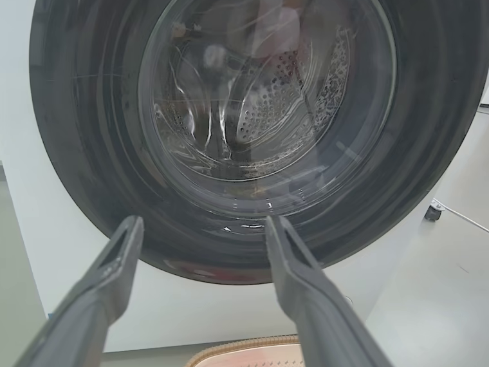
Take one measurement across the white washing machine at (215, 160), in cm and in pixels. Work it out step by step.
True size ≈ 55.4 cm
Edge pixels: (3, 160), (450, 160)
Apparent size = 450 - 3 = 447 px
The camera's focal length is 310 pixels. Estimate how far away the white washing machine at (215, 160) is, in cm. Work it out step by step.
Depth = focal length × true size / apparent size = 310 × 55.4 / 447 = 38.4 cm
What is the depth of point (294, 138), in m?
0.435
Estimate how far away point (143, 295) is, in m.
0.498
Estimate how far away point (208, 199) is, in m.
0.425
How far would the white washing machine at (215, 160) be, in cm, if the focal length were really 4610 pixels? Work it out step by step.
Depth = focal length × true size / apparent size = 4610 × 55.4 / 447 = 571.4 cm
